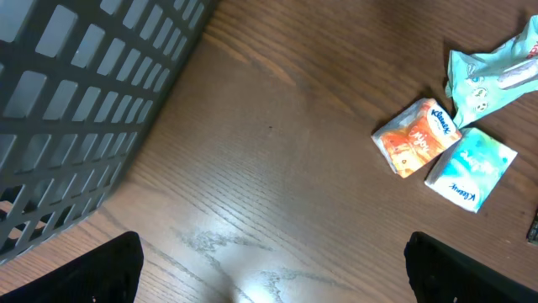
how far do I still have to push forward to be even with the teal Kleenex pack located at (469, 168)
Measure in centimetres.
17 centimetres along the approach axis.
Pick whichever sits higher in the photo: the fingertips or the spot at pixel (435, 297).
The fingertips are higher in the photo.
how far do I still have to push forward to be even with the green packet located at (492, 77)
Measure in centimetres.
20 centimetres along the approach axis.
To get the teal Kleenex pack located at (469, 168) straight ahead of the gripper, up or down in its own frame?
For pointing at the teal Kleenex pack located at (469, 168), the required vertical shift in the tool frame is down.
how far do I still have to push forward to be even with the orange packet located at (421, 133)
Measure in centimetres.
18 centimetres along the approach axis.
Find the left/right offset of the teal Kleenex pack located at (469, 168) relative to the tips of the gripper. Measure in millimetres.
For the teal Kleenex pack located at (469, 168): 200 millimetres to the right.
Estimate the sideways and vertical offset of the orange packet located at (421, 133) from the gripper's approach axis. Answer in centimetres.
In the gripper's frame, pointing the fingers straight at the orange packet located at (421, 133) calls for a shift of 15 centimetres to the right and 3 centimetres down.
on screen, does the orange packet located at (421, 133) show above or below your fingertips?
The orange packet located at (421, 133) appears above the fingertips in the picture.
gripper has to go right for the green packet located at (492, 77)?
yes
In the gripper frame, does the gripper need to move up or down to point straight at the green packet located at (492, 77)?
For pointing at the green packet located at (492, 77), the required vertical shift in the gripper frame is up.
